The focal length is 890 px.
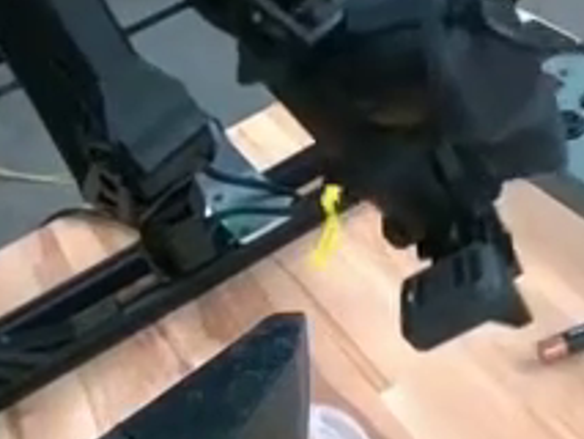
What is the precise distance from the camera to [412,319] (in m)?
0.428

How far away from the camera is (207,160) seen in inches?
25.55

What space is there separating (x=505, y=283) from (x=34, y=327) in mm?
419

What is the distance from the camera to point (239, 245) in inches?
28.07

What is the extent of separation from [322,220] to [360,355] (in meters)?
0.149

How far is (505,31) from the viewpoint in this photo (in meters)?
0.366

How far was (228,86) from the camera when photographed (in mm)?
2626

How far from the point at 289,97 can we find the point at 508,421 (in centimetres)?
25.3

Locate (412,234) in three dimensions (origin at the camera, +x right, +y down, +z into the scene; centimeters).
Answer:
(6.5, 0.8, 46.5)

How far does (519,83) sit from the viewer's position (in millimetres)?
373

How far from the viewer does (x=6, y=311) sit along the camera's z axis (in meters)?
0.763

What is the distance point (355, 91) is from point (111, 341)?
1.219 ft

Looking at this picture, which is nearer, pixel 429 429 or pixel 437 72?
pixel 437 72

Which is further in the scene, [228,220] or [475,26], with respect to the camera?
[228,220]

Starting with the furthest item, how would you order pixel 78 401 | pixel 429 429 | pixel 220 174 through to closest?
pixel 220 174, pixel 78 401, pixel 429 429

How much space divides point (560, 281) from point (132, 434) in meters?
0.571

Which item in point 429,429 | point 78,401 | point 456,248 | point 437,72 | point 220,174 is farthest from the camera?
point 220,174

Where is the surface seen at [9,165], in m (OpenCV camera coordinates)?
(-0.793, -0.155, 2.636)

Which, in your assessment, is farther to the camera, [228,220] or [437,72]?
[228,220]

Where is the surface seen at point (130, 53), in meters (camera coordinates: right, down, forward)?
(-0.104, -0.110, 0.598)

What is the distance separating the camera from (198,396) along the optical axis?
0.081 meters

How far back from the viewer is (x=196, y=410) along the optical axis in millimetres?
78

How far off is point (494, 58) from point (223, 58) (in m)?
2.440
